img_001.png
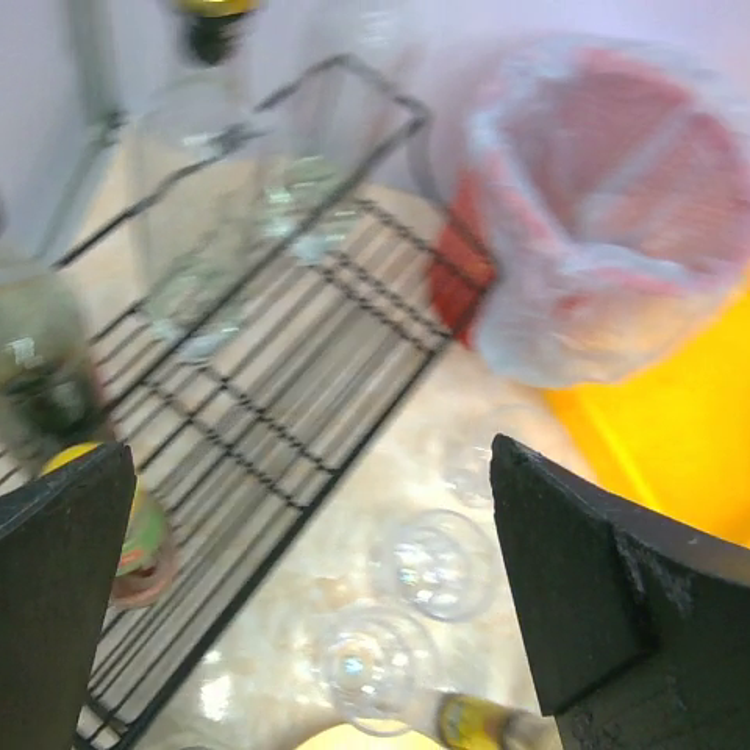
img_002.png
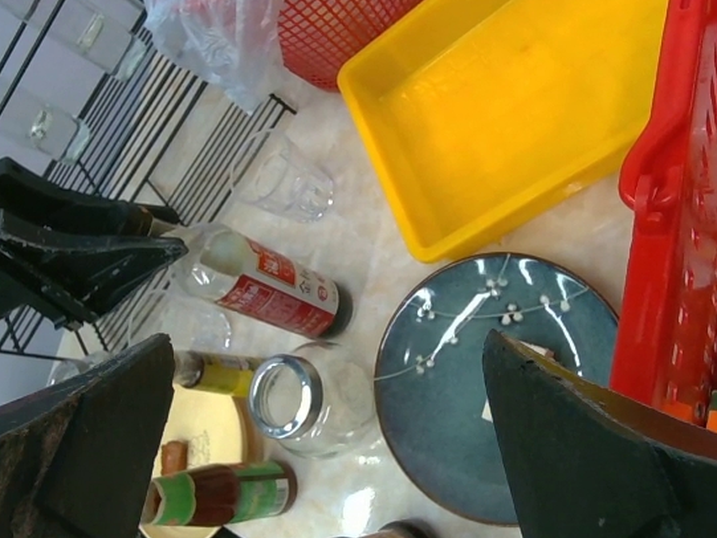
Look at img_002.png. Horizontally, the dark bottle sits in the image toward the left.
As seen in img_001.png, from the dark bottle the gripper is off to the right.
